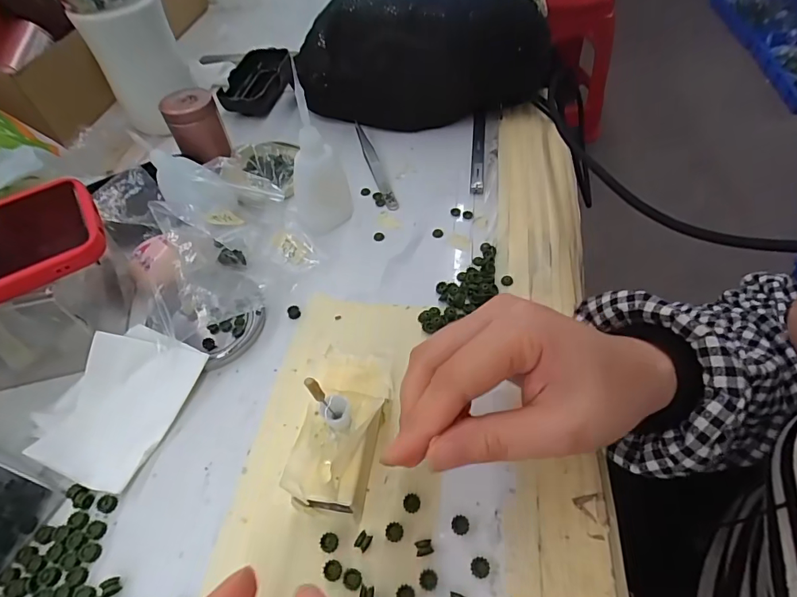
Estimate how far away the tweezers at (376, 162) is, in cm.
41.1
